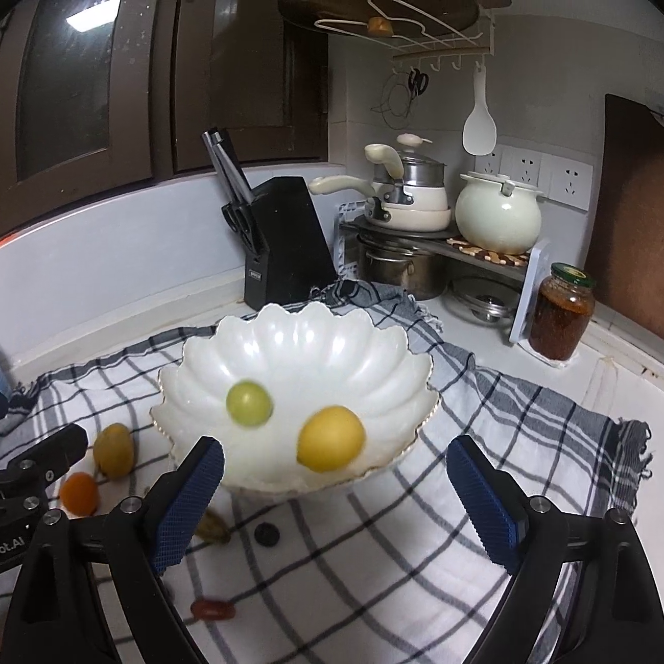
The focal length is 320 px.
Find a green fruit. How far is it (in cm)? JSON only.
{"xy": [249, 402], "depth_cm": 31.1}
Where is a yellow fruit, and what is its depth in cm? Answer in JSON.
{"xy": [330, 446], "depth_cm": 26.2}
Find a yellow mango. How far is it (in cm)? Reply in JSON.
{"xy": [113, 450], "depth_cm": 25.0}
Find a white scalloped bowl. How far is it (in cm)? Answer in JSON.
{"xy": [310, 337], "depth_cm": 41.6}
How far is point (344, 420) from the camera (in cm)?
27.2
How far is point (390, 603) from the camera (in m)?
0.178
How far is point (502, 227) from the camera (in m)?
0.425
